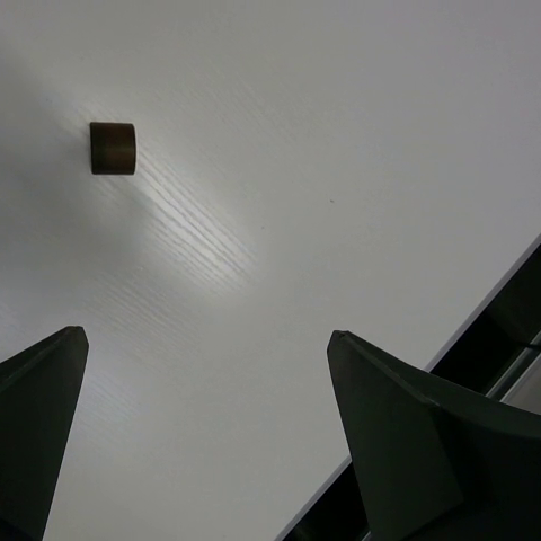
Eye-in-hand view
Operator: open gripper how much for the small dark brown block located at (112, 140) in centimetres? Roughly is fine. Number only.
Robot: 3
